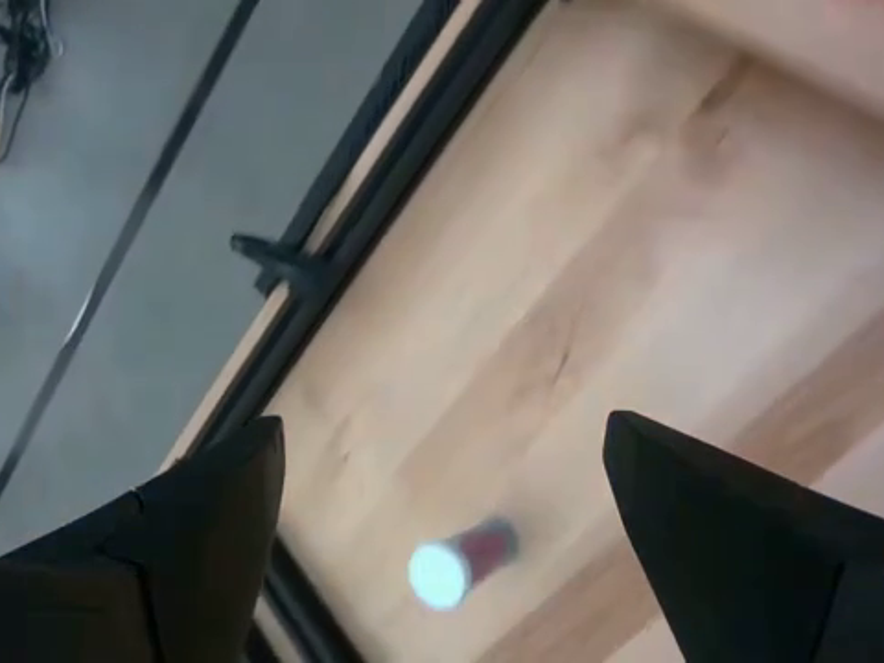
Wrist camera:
Operator: Would a 50 mm advance of the TCP along its approach vector fall short of the single small bottle at (x=450, y=564)? Write 1 for yes and 0 for no.
Robot: 1
Operator: How far sideways must you move the gripper to be aligned with the single small bottle at (x=450, y=564)?
Robot: 15 mm right
